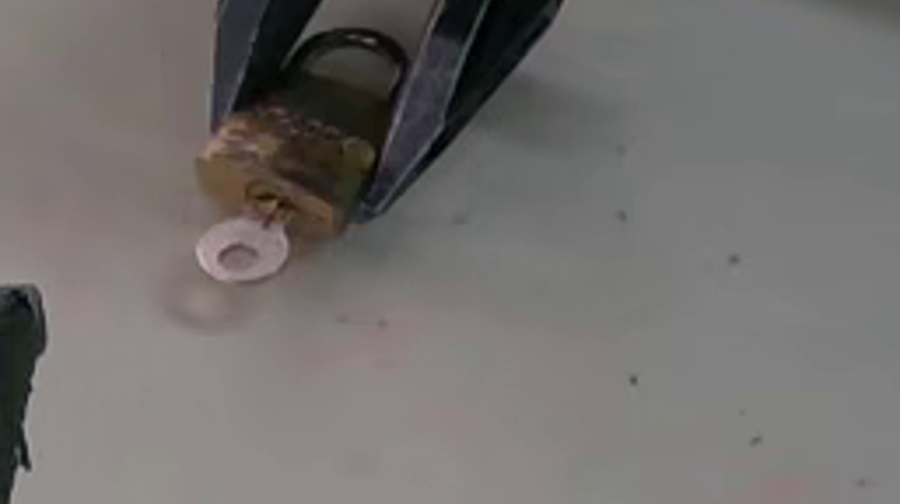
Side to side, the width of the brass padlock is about 20 millimetres.
